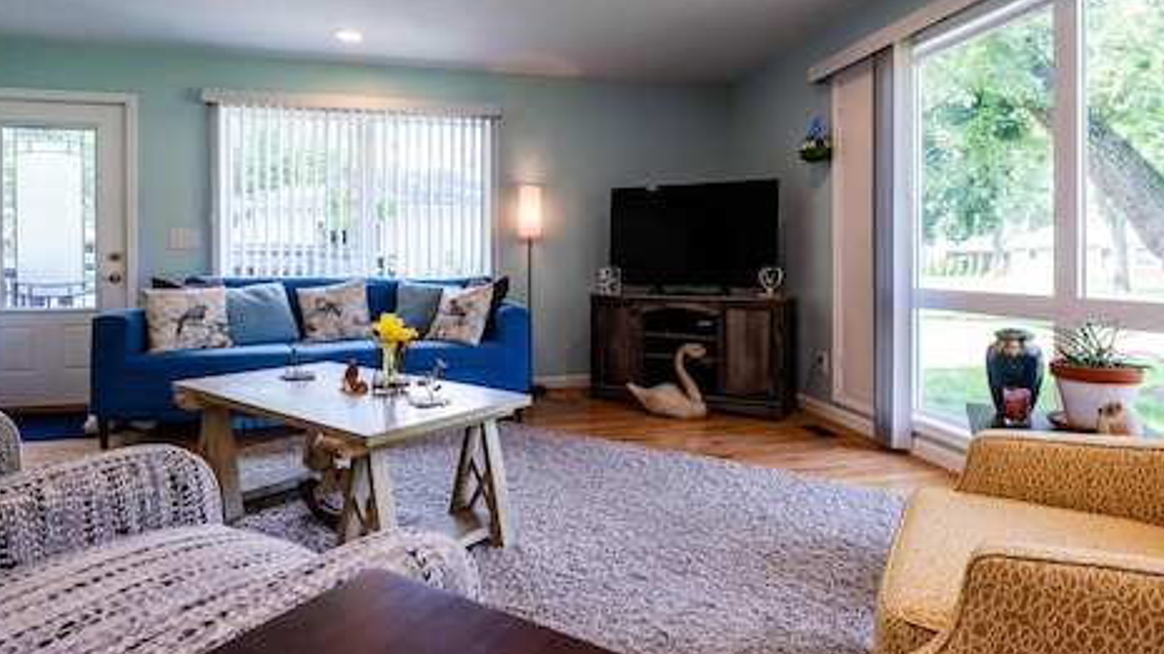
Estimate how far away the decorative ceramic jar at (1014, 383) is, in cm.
196.6
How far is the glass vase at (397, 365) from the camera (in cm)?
241.0
